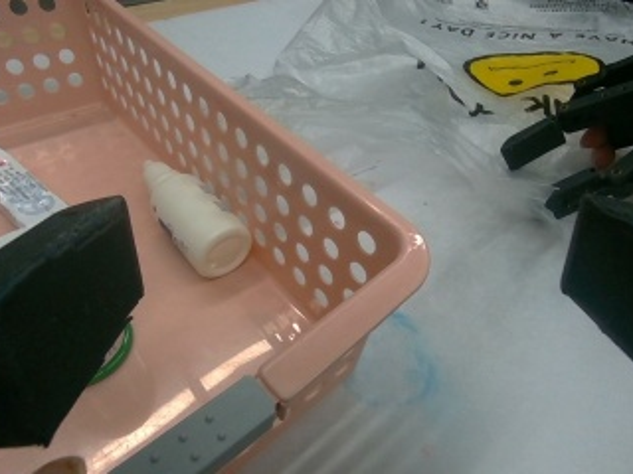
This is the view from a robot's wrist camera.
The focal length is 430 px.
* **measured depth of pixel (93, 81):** 29.9 centimeters.
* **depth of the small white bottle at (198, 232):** 19.6 centimeters.
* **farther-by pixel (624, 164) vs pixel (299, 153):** 6.5 centimeters.
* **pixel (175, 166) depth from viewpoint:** 25.5 centimeters.
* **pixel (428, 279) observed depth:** 22.6 centimeters.
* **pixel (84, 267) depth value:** 7.0 centimeters.
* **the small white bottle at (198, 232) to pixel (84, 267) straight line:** 12.7 centimeters.
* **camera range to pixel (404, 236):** 13.1 centimeters.
